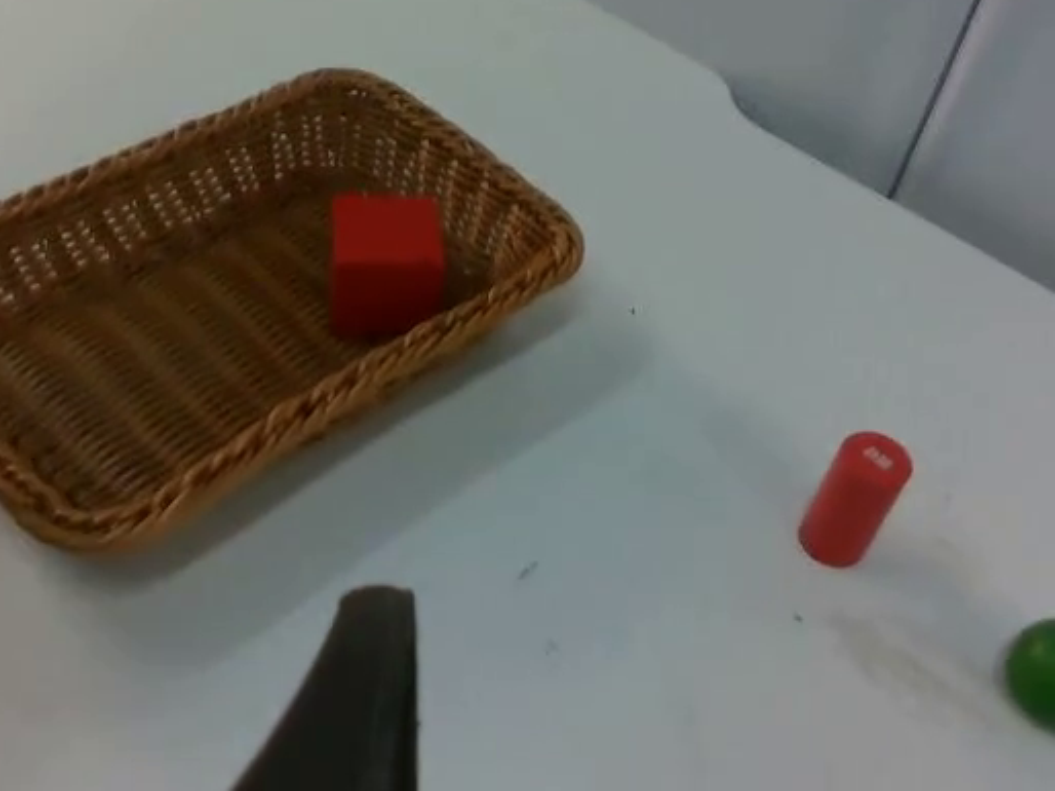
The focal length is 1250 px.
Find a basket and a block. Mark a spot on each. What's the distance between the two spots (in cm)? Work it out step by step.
Basket: at (113, 340), depth ≈ 58.5 cm
Block: at (386, 261), depth ≈ 55.7 cm
Gap in the image plane ≈ 13.2 cm
Depth gap = 58.5 - 55.7 = 2.8 cm
Total distance = √(gap in the image plane² + depth gap²) = √(13.2² + 2.8²) = 13.5 cm
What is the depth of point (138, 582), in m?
0.509
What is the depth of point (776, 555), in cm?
54.1
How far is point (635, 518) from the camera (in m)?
0.550
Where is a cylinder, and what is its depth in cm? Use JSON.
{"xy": [871, 471], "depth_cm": 50.1}
